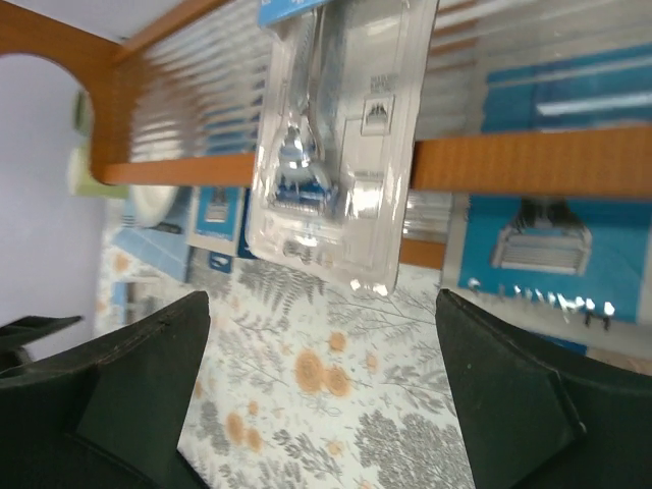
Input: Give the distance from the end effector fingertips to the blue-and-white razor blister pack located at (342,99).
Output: 9 cm
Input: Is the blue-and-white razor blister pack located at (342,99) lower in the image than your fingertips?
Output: no
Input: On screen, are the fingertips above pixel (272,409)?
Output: yes
